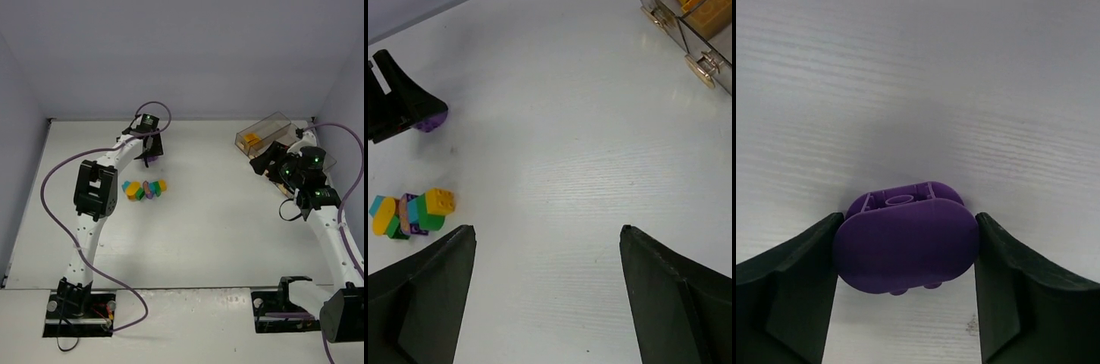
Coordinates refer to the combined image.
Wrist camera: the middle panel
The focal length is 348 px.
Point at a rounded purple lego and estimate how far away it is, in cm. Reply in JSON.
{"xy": [430, 122], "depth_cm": 52.4}
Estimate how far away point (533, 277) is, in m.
0.399
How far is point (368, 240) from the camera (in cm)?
57.6
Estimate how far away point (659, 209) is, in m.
0.342
